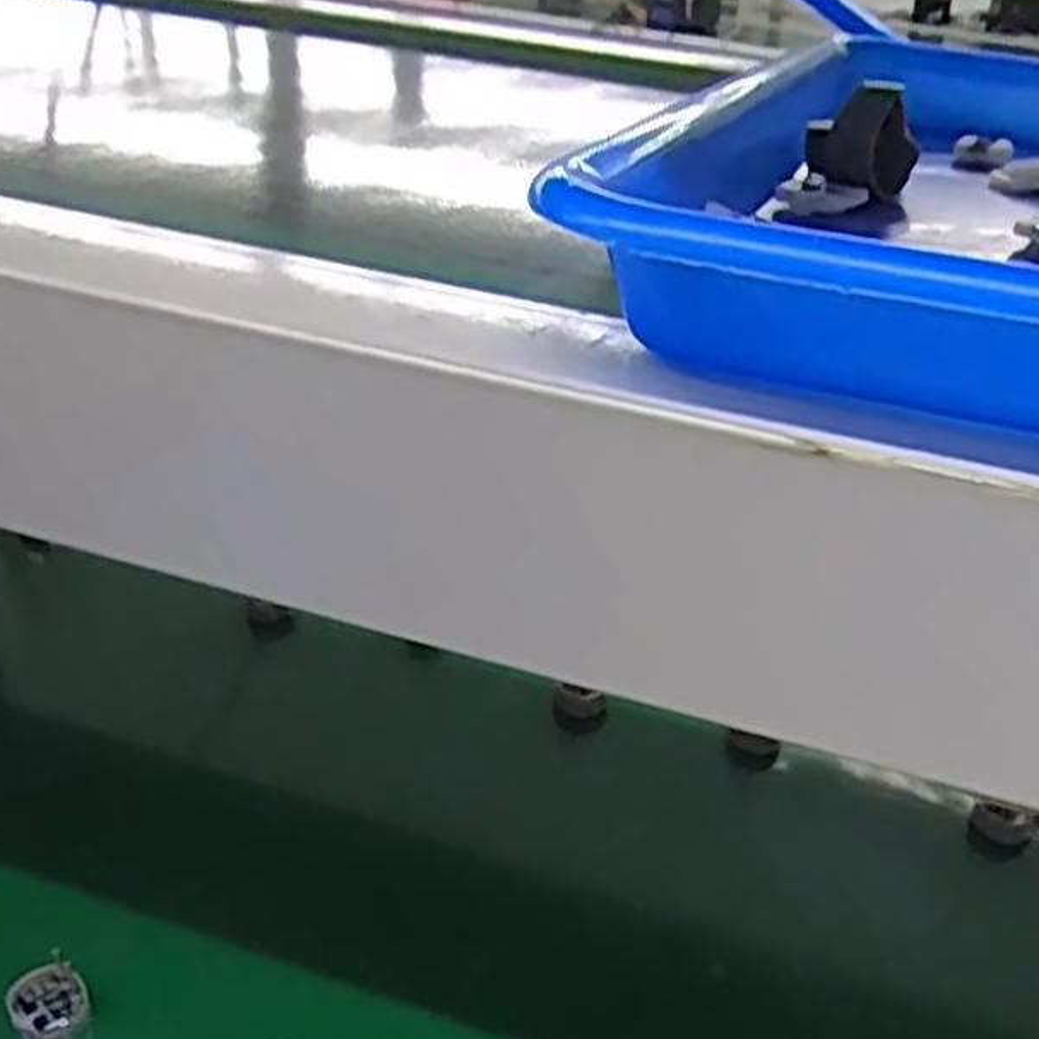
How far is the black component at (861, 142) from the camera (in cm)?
28.7
